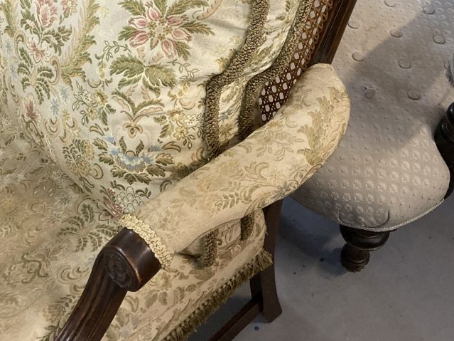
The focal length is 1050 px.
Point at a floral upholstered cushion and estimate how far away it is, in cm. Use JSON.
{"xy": [125, 5], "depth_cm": 133.3}
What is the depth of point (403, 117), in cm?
168.4
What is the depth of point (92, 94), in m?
1.378
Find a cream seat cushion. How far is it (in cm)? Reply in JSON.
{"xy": [396, 88], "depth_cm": 172.6}
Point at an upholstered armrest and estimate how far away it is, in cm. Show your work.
Position in the image: (251, 167)
Edge pixels: (148, 243), (347, 97)
Span in pixels = sqrt((347 - 148)**2 + (243 - 97)**2) = 247 px
True span ~ 31.0 cm
Distance from the camera = focal length * true span / span in pixels = 1050 * 31.0 / 247 = 131.8 cm
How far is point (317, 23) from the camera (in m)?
1.471
